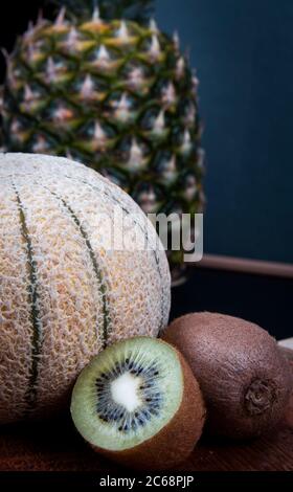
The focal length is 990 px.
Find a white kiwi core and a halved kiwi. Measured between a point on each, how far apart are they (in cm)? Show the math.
White kiwi core: pixel (127, 392), depth ≈ 42.4 cm
Halved kiwi: pixel (139, 404), depth ≈ 41.7 cm
Difference across the image ≈ 0.7 cm
Depth difference = 42.4 - 41.7 = 0.7 cm
Distance = √(difference across the image² + depth difference²) = √(0.7² + 0.7²) = 1.0 cm
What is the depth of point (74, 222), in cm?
44.6
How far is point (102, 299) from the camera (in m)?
0.442
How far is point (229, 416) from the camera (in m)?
0.438
